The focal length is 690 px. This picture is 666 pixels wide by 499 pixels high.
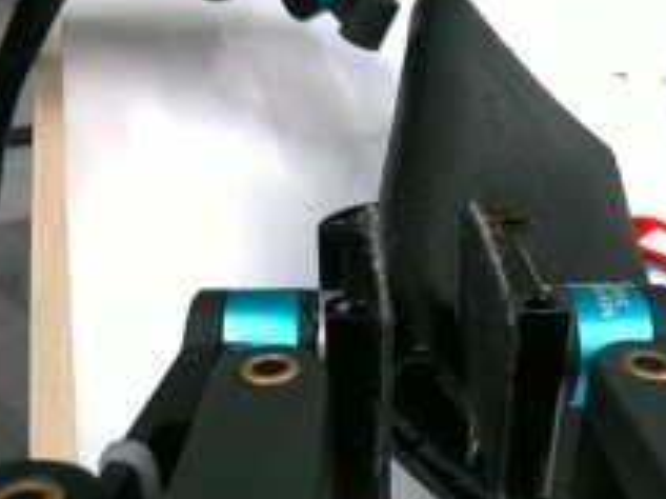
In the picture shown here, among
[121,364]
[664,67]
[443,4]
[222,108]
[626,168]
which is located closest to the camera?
[121,364]

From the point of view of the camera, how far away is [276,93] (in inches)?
12.73

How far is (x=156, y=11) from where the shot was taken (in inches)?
15.48

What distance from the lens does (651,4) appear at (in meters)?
0.400

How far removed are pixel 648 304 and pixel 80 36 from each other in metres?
0.352

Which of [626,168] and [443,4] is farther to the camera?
[626,168]

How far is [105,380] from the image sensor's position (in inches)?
7.84

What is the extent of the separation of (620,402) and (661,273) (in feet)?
0.577

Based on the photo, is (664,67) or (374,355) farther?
(664,67)

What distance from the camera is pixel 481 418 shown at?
0.315 ft

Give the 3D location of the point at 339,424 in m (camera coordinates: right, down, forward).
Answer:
(0.001, 0.022, 0.086)

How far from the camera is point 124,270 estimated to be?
234 millimetres

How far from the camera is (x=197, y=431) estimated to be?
0.210 feet

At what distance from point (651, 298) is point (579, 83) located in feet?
0.884

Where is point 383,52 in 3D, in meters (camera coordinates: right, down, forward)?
(0.026, -0.099, 0.354)

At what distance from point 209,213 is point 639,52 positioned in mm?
243

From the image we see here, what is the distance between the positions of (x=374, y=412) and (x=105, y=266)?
6.75 inches

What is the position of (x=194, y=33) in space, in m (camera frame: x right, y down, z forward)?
(-0.072, -0.112, 0.371)

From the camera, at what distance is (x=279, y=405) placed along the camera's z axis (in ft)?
0.221

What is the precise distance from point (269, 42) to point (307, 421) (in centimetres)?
32.3

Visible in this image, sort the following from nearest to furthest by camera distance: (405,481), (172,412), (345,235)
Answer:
(172,412)
(345,235)
(405,481)

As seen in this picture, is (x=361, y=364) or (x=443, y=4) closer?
(x=361, y=364)

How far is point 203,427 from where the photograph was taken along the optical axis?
6.4 centimetres
